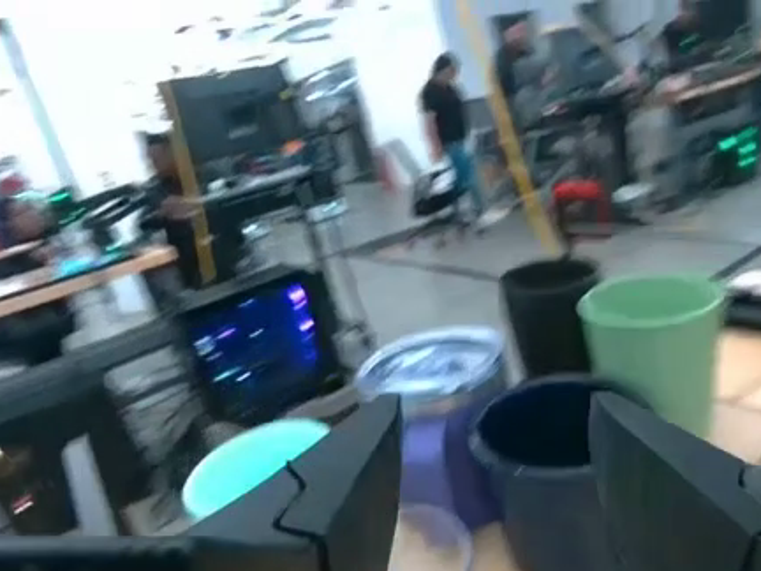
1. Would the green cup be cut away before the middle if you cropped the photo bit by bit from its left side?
No
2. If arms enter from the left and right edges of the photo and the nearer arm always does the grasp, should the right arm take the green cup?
Yes
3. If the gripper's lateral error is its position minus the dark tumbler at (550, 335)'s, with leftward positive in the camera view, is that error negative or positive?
Positive
